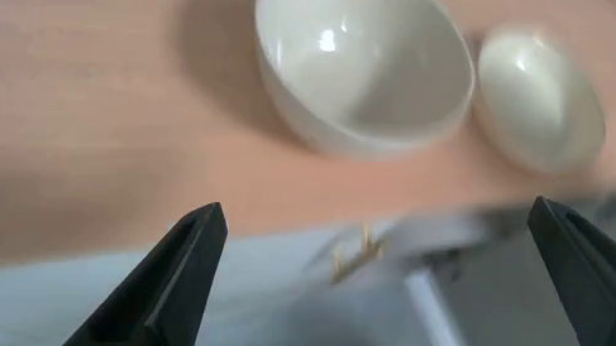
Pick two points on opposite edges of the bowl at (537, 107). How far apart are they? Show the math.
Actual size ≈ 14.0 cm
Edges: (480, 50), (591, 160)
Size in the image = sqrt((591 - 480)^2 + (160 - 50)^2) = 156 px
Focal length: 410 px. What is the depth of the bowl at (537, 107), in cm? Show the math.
Depth = focal length * actual size / size in the image = 410 * 14.0 / 156 = 36.8 cm
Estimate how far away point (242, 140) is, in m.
0.251
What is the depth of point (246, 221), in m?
0.232
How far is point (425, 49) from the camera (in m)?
0.296
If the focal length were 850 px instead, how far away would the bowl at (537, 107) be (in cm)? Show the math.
Depth = focal length * actual size / size in the image = 850 * 14.0 / 156 = 76.3 cm
